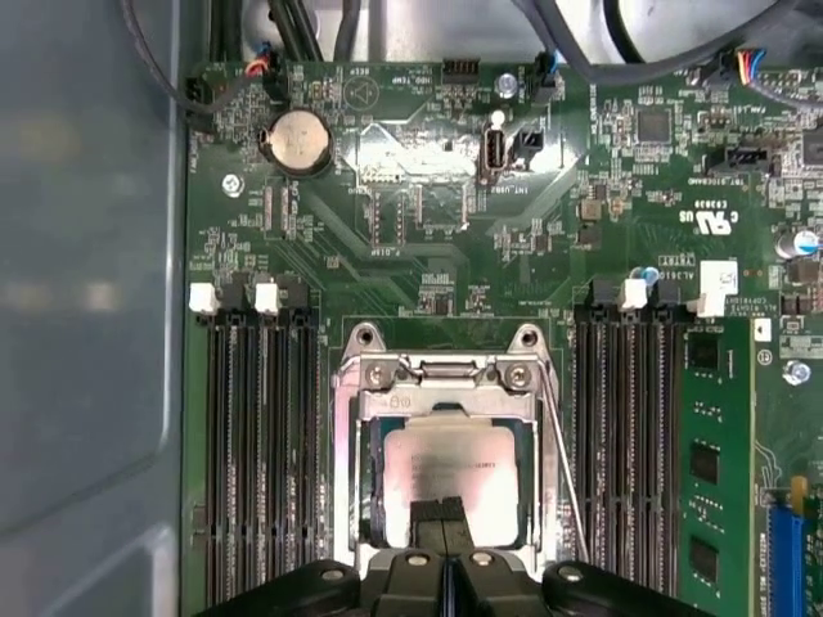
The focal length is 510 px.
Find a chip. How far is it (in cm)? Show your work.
Pixel: (652, 121)
Opposite edges: (653, 109), (653, 143)
Apparent size = 143 - 109 = 34 px
Physical size ≈ 1.2 cm
Distance from the camera = focal length · physical size / apparent size = 510 · 1.2 / 34 = 18.0 cm
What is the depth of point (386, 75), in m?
0.18
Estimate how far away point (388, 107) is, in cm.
17.7
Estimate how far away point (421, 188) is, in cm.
17.6
